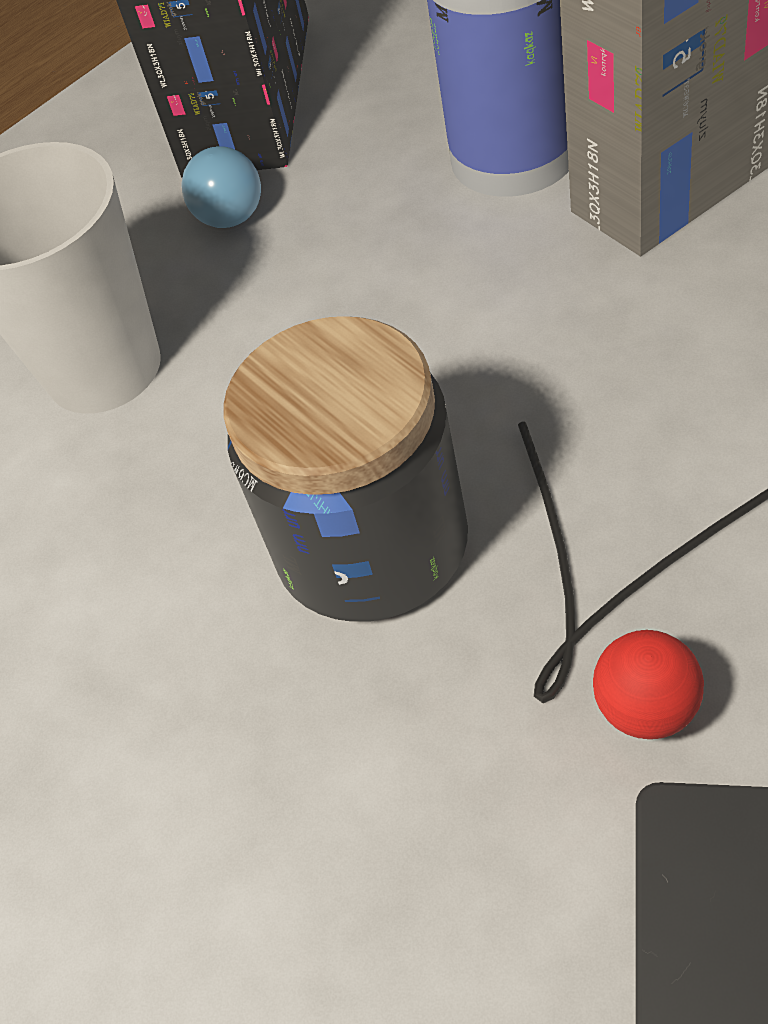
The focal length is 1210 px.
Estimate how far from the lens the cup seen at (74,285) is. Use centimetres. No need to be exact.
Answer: approximately 53 centimeters
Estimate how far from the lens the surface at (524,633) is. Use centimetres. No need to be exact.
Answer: approximately 49 centimeters
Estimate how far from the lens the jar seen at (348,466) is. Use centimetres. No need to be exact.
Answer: approximately 42 centimeters
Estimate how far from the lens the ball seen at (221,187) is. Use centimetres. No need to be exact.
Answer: approximately 64 centimeters
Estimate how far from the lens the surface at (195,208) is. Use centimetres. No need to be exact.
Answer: approximately 65 centimeters
